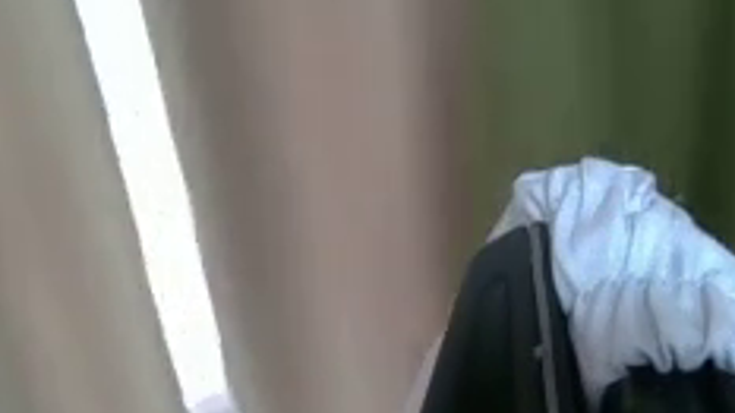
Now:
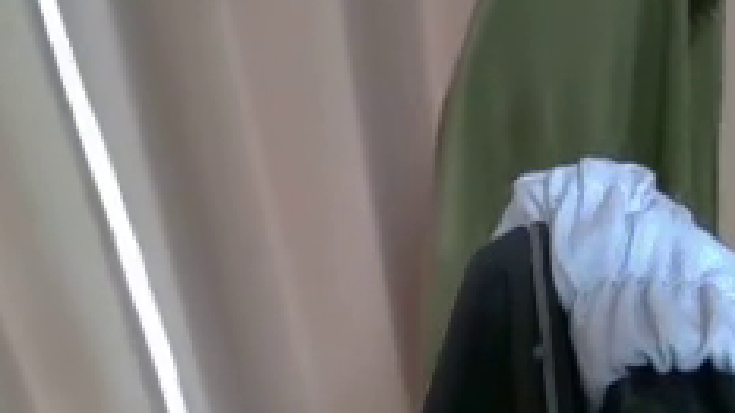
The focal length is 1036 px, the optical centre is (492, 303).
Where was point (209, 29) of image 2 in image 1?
out of view
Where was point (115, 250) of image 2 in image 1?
[104, 76]
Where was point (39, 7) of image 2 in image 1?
out of view
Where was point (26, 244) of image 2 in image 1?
[1, 59]
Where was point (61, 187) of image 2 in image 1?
out of view
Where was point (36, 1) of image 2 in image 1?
out of view
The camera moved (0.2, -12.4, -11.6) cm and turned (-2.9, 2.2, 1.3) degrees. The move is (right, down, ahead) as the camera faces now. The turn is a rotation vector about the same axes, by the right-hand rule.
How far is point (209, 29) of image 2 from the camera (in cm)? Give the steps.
In image 1: out of view, so can't triangulate
Depth ≈ 64.2 cm
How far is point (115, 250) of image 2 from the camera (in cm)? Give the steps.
In image 1: (104, 76)
Lens distortion: small
Without the rotation = (104, 76) rotated by (2.9, -2.2, -1.3) degrees = (47, 26)
Parallax in y = 26 − 250 = -224 px
Pixels from centre = 26 − 303 = -277 px
Depth = (focal length × move down − pixels from centre × move ahead) / parallax = (1036 × (-12.4) − (-277) × (-11.6)) / (-224) = (-12846.4 − 3213.2) / (-224) = -16059.6 / (-224) = 71.7 cm
